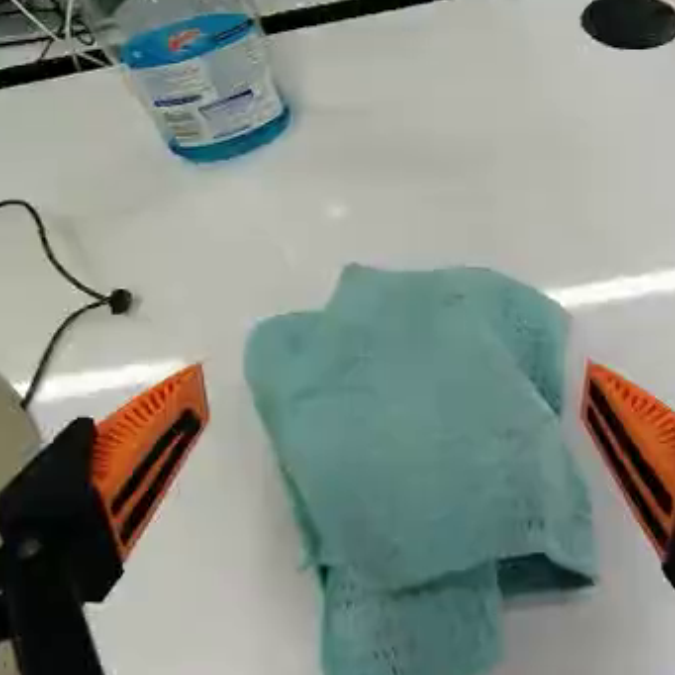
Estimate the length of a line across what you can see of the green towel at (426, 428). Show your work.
Physical span: about 19.9 cm
Edge pixels: (388, 269), (484, 671)
Span in the image = sqrt((484 - 388)^2 + (671 - 269)^2) = 413 px
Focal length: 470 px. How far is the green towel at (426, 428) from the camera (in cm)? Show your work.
Distance = focal length * physical span / span in the image = 470 * 19.9 / 413 = 22.6 cm
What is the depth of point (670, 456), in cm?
12.4
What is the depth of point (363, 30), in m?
0.488
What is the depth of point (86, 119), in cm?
44.6
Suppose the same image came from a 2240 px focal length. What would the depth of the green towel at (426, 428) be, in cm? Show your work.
Distance = focal length * physical span / span in the image = 2240 * 19.9 / 413 = 107.9 cm
